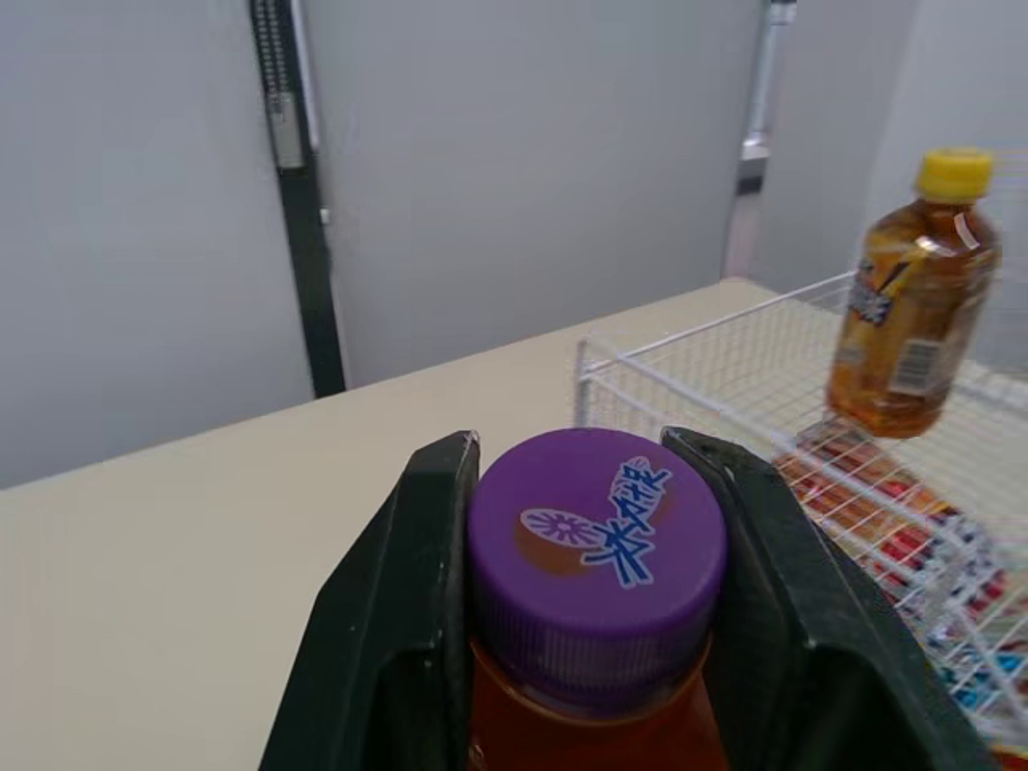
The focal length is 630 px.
Q1. What's the grasp width for the purple cap at column 598, row 530? Answer in a sentence.
A1. For the purple cap at column 598, row 530, the width is 1.1 inches.

Q2. Of the purple cap at column 598, row 530 and the yellow-capped bottle at column 929, row 264, which one is farther from the camera? Answer in a sentence.
A2. Of the yellow-capped bottle at column 929, row 264 and the purple cap at column 598, row 530, the more remote from the camera is the yellow-capped bottle.

Q3. Report the longest visible dimension of the yellow-capped bottle at column 929, row 264. Answer in a sentence.
A3. The span of the yellow-capped bottle at column 929, row 264 along its longest direction is 6.0 inches.

